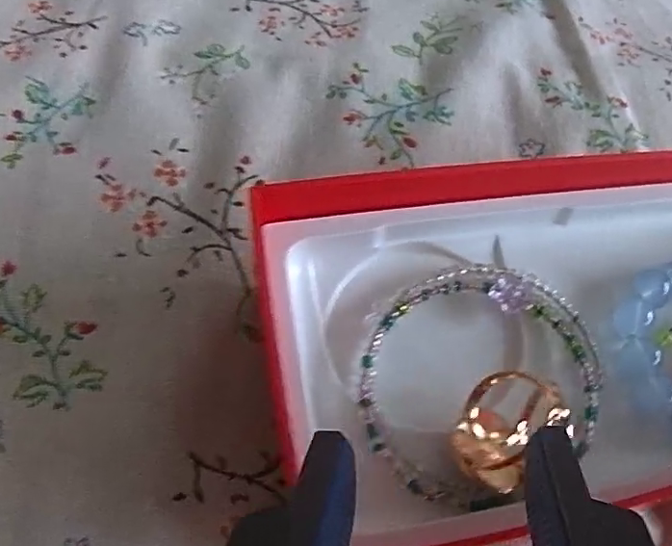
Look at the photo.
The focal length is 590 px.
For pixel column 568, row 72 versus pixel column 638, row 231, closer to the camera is pixel column 638, row 231.
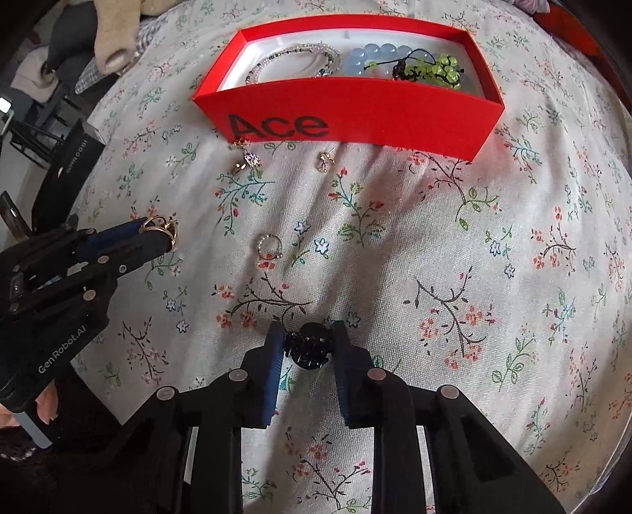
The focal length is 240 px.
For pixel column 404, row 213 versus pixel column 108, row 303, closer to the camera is pixel column 108, row 303.
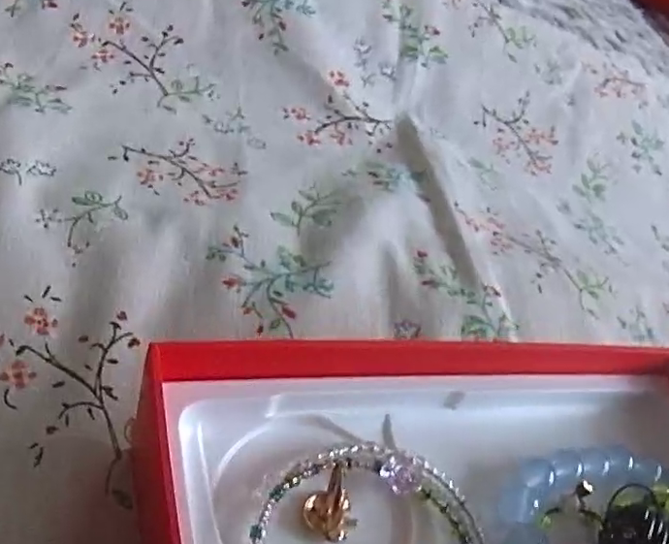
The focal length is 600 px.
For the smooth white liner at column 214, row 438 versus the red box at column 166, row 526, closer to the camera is the red box.
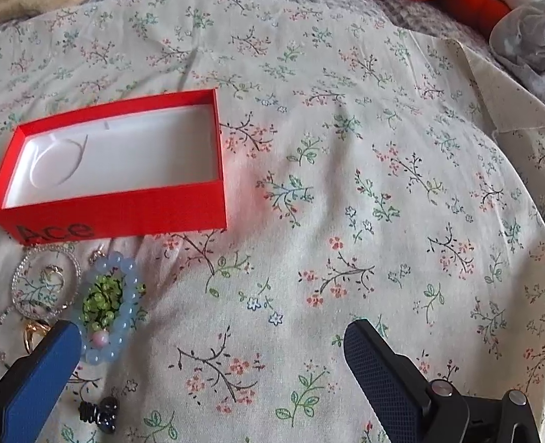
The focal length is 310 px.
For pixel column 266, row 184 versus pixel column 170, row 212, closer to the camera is pixel column 170, row 212.
